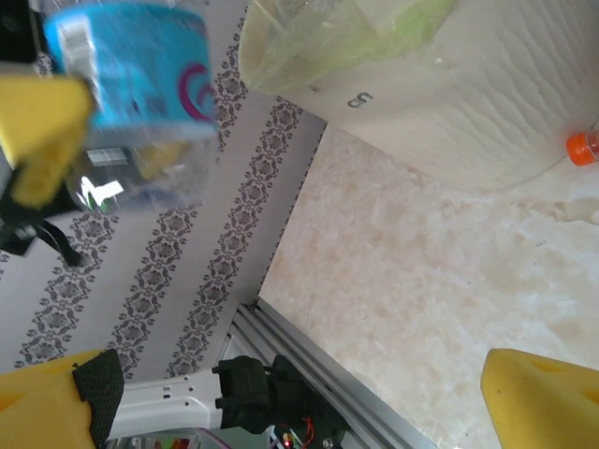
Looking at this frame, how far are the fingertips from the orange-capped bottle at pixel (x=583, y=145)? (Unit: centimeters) It measures 37.7 cm.
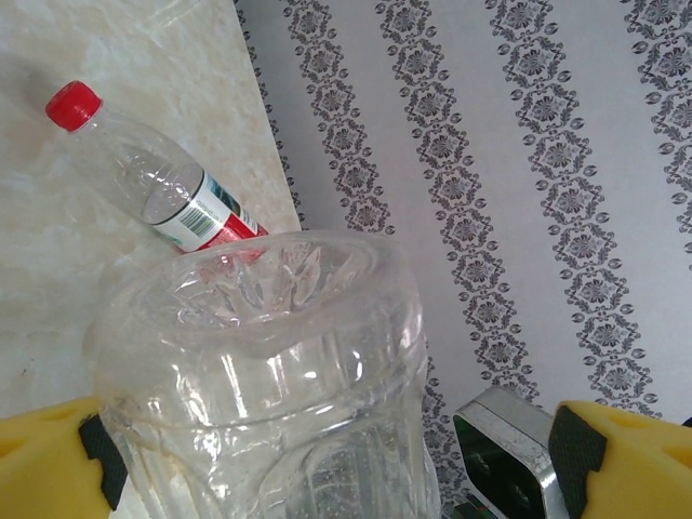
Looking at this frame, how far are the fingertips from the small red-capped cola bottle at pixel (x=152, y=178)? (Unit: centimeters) It measures 28.7 cm.
